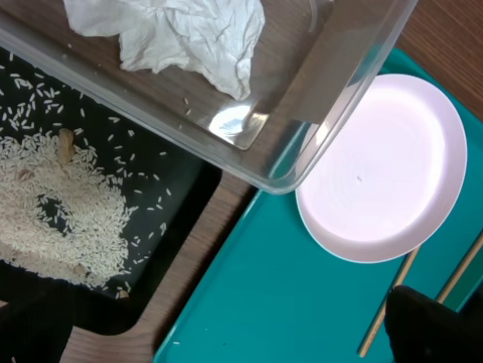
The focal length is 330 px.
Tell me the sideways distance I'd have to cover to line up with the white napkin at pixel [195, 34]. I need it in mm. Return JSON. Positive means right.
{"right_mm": -28}

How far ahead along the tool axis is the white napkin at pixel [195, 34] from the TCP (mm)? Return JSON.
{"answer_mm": 217}

